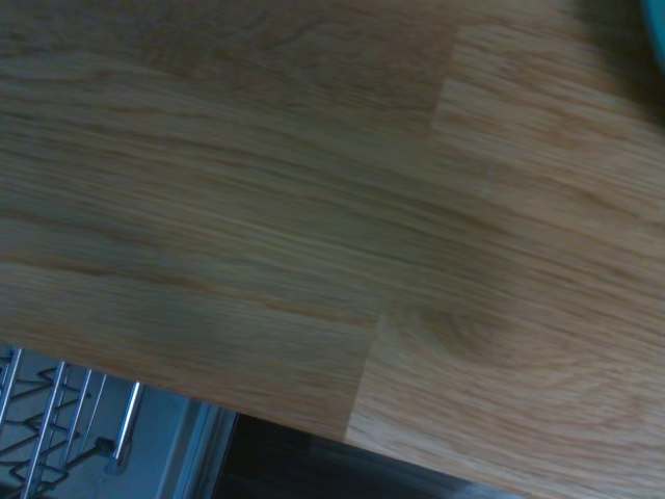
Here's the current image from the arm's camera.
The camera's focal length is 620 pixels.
Prompt: How far does pixel column 645, row 54 lie from the point of view of this shot in millimeters?
Response: 206

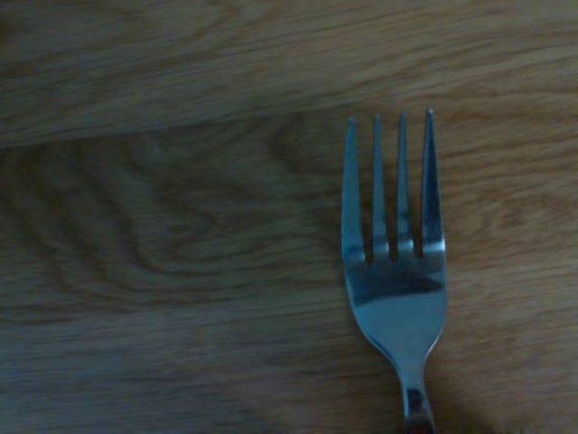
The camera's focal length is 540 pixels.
Prompt: How far does pixel column 107, row 145 lie from the point of view of this shot in millimeters?
Response: 157

